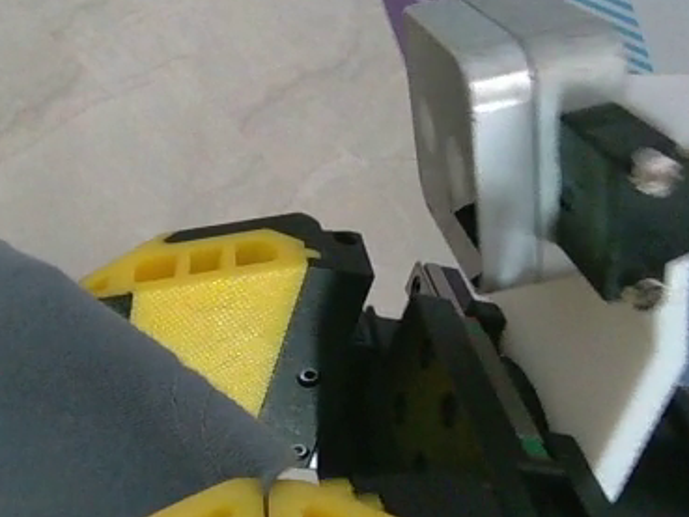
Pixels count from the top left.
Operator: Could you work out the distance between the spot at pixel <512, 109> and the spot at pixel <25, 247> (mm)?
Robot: 314 millimeters
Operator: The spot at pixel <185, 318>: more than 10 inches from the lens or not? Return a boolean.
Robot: False
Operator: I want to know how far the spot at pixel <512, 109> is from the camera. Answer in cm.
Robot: 10.8 centimeters
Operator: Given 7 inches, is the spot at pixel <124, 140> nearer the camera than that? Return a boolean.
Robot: False
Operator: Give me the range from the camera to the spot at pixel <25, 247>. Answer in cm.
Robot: 36.0 centimeters
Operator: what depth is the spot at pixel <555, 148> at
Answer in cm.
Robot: 11.1 centimeters
